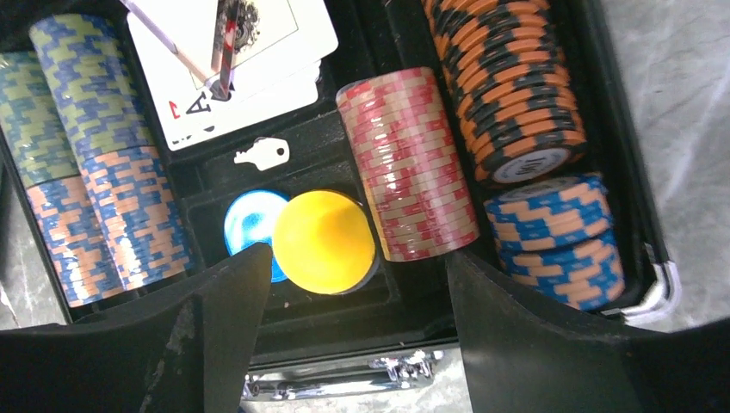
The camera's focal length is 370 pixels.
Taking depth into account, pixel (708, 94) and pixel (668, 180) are 3.4 centimetres apart.
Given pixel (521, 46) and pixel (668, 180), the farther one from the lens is pixel (668, 180).
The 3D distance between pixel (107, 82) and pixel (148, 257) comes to 8.8 centimetres.
